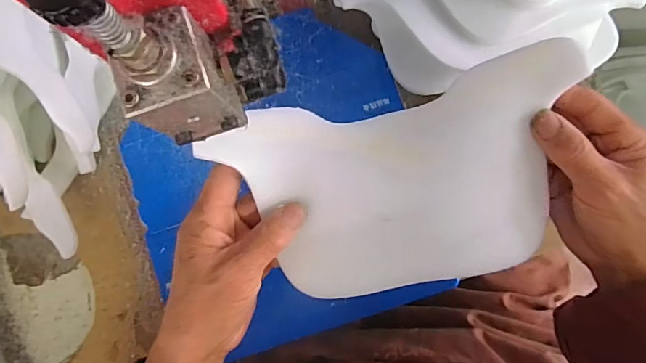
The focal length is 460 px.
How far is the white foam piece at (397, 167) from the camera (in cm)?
30.2
